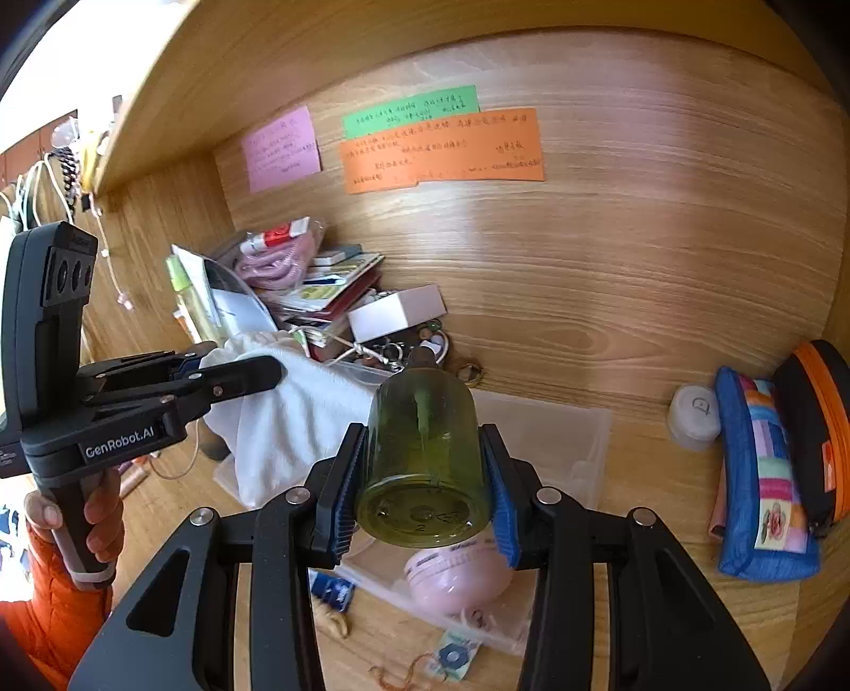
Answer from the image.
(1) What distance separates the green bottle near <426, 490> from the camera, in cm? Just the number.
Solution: 8.6
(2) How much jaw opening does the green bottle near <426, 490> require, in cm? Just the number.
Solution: 3.5
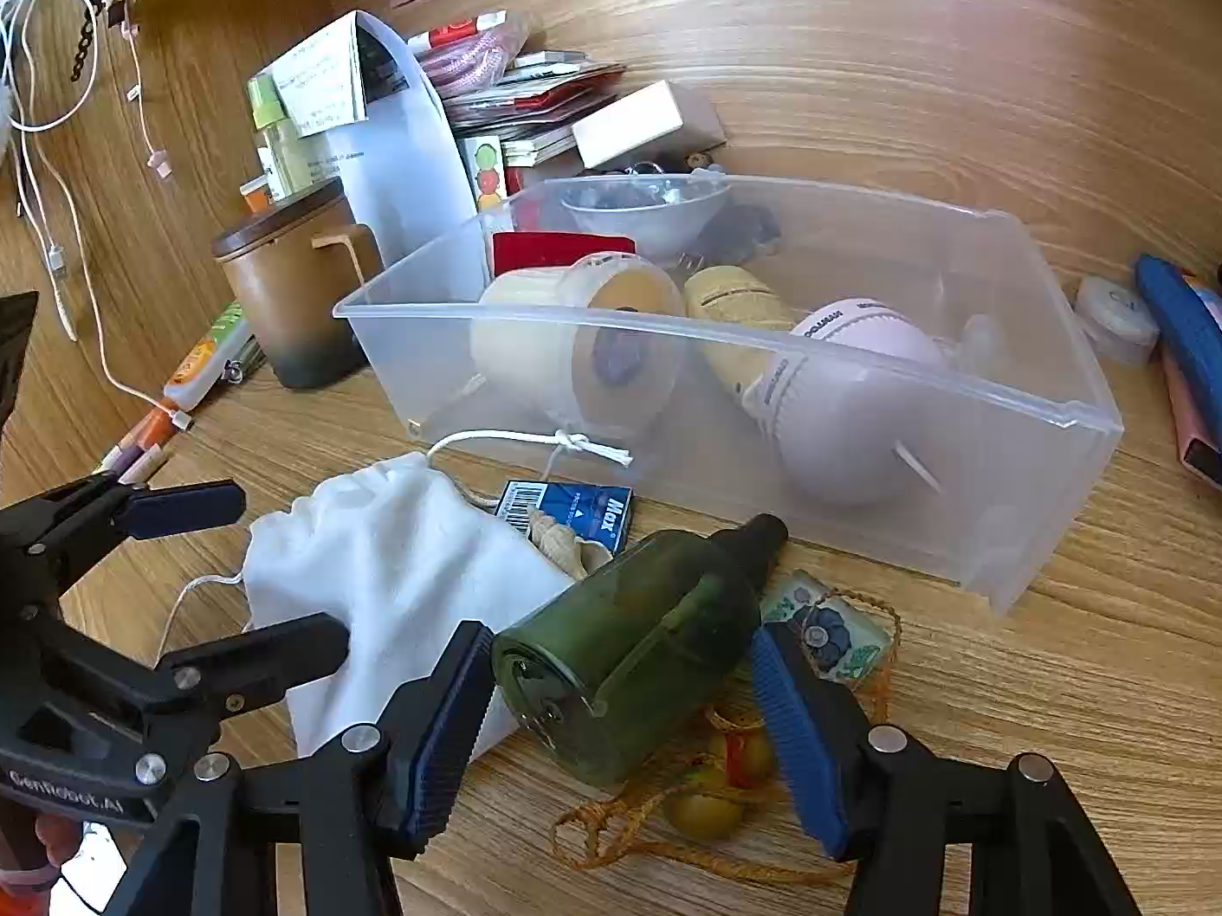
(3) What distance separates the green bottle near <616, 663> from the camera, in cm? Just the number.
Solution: 9.5
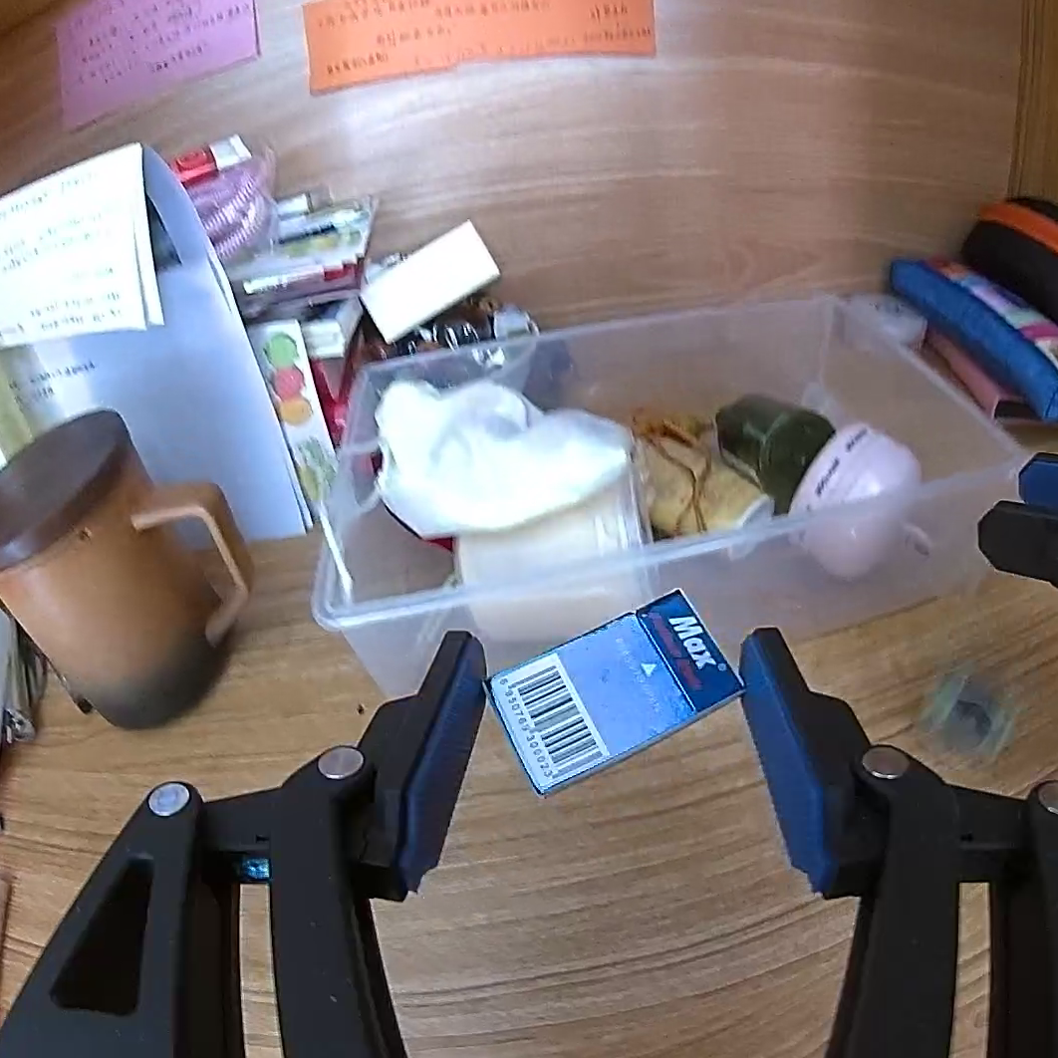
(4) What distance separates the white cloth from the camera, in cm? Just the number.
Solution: 19.8
